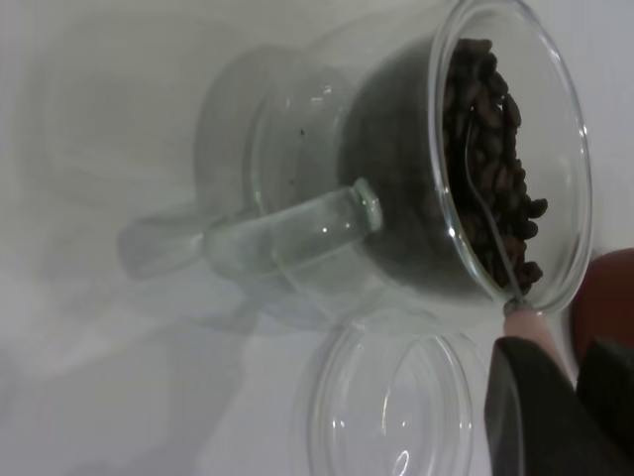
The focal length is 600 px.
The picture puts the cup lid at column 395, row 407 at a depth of 0.238 m.
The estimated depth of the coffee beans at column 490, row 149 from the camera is 0.185 m.
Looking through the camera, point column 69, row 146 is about 0.162 m away.
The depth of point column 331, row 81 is 0.238 m.
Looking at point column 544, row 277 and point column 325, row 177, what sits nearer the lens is point column 544, row 277.
